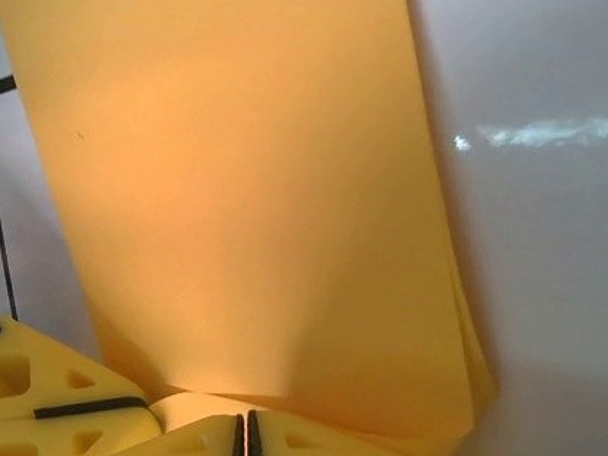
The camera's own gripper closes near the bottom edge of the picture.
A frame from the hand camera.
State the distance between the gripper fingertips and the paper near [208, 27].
3 in.
